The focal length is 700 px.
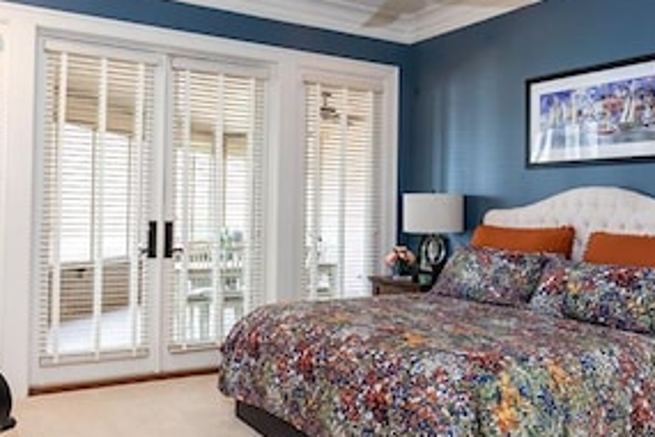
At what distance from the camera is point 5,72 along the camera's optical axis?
4630mm

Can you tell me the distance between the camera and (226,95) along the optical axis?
5.55 metres

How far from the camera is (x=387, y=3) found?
5752 millimetres

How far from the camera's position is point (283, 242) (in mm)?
5668

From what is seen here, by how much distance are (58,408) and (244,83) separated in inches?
107

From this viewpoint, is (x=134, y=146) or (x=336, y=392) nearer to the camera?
(x=336, y=392)

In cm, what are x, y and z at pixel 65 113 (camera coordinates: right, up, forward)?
(-180, 73, 491)

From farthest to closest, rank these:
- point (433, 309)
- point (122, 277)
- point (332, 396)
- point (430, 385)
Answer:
point (122, 277) > point (433, 309) > point (332, 396) > point (430, 385)

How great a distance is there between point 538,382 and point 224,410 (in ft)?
7.62

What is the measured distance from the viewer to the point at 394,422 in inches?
106

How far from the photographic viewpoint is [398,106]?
20.6 ft

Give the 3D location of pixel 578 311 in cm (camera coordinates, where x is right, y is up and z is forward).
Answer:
(133, -49, 368)

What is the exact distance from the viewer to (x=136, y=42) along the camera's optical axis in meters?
5.08

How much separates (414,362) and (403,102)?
390cm

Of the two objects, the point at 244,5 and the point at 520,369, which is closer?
the point at 520,369

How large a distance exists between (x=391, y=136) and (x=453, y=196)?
0.98 metres

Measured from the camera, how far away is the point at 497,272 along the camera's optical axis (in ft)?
14.3

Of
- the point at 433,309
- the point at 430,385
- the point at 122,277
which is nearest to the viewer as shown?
the point at 430,385

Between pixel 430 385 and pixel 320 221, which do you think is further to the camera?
pixel 320 221

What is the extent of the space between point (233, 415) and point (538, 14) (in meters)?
3.49

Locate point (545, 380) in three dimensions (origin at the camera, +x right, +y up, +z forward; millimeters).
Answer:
(868, -640, 2764)

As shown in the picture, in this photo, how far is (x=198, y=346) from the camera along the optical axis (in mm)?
5471

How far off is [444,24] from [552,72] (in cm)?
133
